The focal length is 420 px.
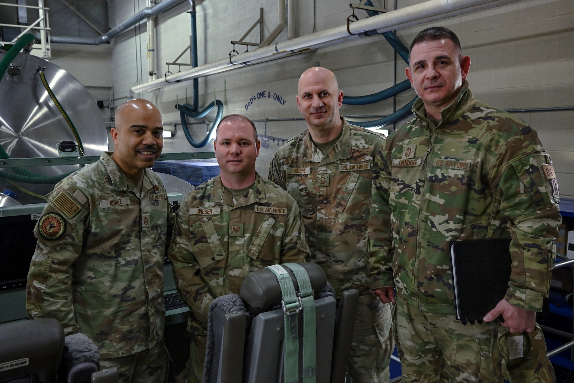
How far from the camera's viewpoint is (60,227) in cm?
147

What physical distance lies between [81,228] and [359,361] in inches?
55.3

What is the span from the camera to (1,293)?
1.74 metres

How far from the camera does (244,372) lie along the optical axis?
1.18 metres

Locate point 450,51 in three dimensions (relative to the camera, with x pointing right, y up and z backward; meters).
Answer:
(0.61, 0.52, -1.56)

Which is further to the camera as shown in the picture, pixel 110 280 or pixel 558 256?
pixel 558 256

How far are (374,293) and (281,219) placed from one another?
20.6 inches

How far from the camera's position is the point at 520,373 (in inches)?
57.5

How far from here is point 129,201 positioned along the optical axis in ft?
5.51

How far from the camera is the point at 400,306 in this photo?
1.71m

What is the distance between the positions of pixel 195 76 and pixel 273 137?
1901mm

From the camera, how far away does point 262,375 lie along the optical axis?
1.15m

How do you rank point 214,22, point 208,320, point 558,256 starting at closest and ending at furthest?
point 208,320, point 558,256, point 214,22

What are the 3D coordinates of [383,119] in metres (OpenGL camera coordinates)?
(0.98, 0.73, -4.26)

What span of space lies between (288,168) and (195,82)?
596 centimetres

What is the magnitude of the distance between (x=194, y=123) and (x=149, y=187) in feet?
21.6

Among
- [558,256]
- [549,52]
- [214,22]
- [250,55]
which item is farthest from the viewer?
[214,22]

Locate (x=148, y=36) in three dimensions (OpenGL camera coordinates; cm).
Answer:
(-283, 316, -855)

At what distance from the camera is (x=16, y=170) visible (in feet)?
9.28

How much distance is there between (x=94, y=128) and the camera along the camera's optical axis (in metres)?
3.91

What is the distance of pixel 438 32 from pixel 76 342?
153 cm

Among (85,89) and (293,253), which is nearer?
(293,253)

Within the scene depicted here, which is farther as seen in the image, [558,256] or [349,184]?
[558,256]
